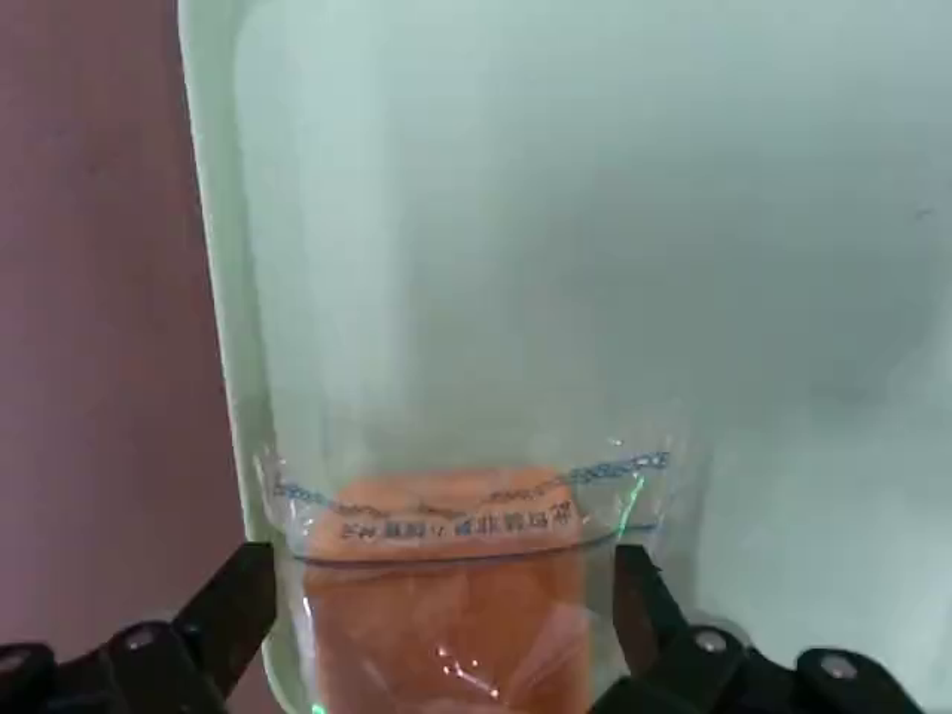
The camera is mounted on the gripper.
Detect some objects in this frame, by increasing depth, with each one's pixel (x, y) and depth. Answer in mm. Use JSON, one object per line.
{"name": "orange packaged sponge", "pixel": [452, 591], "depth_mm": 162}
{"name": "light green plastic tray", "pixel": [769, 183], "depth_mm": 168}

